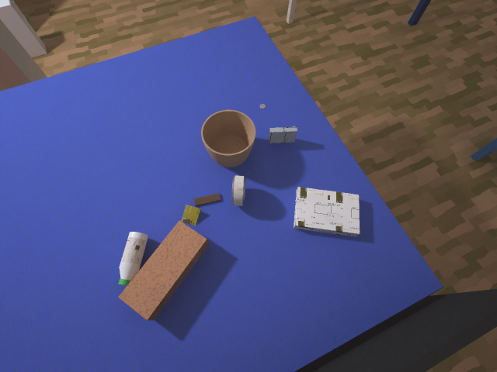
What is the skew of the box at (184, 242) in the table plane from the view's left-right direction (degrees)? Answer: around 56°
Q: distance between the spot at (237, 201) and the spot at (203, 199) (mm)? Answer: around 115 millimetres
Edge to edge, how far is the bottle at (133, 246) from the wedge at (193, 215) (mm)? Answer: around 95 millimetres
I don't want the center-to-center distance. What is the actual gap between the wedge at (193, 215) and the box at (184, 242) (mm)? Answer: around 11 millimetres
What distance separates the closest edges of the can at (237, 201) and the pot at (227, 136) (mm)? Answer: around 43 millimetres
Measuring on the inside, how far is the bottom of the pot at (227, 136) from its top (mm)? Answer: around 99 millimetres
